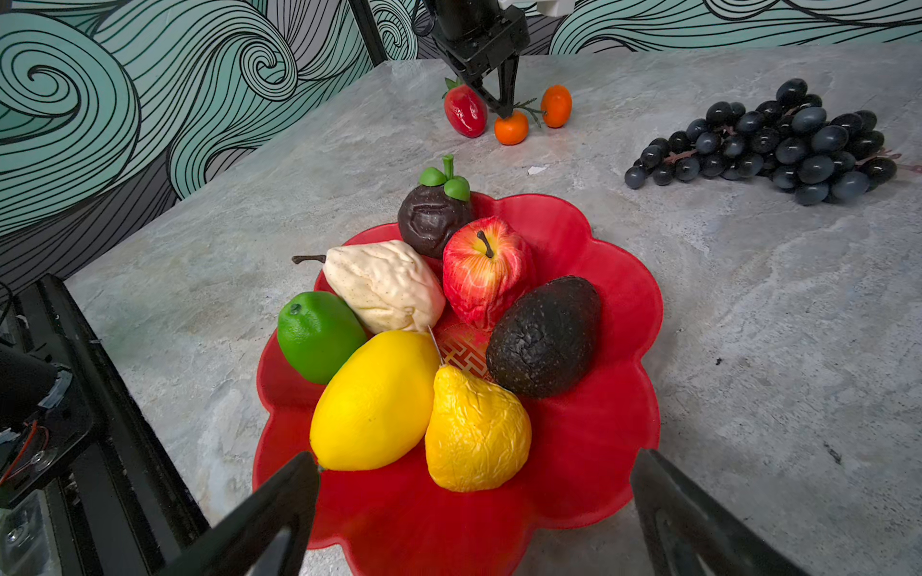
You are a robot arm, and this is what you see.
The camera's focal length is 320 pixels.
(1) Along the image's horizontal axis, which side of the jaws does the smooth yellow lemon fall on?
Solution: left
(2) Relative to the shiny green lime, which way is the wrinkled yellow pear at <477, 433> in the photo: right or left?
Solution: right
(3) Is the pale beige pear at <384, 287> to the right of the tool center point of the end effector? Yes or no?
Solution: No
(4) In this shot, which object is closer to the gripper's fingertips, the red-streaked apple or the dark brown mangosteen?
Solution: red-streaked apple
